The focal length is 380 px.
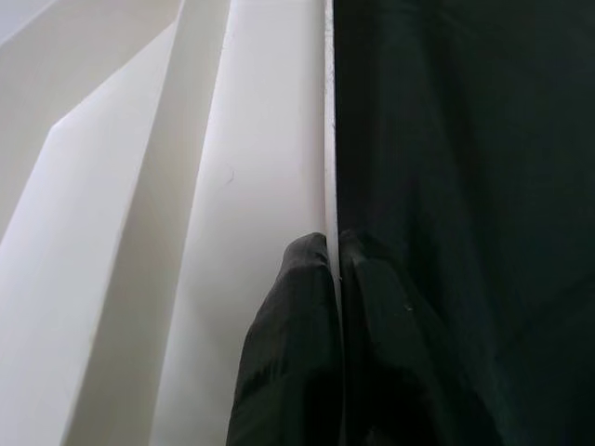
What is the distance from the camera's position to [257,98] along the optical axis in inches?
6.40

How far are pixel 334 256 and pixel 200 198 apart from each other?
0.09 m

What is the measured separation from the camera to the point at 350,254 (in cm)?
7.6

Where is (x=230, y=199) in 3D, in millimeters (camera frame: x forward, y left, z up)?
(162, 30, 9)

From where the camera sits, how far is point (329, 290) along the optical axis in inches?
2.75

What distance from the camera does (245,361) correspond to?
0.07 meters

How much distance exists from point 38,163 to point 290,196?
0.548 ft

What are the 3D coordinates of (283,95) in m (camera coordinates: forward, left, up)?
(0.160, 0.007, 0.054)

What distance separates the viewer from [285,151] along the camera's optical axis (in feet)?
0.53

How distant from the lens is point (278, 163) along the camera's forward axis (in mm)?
161

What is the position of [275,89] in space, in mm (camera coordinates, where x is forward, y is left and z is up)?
(161, 11, 56)

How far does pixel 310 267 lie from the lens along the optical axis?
7.4cm

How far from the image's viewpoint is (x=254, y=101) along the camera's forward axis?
162 mm

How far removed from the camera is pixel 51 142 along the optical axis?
0.751ft

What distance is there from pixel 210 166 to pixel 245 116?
26 mm
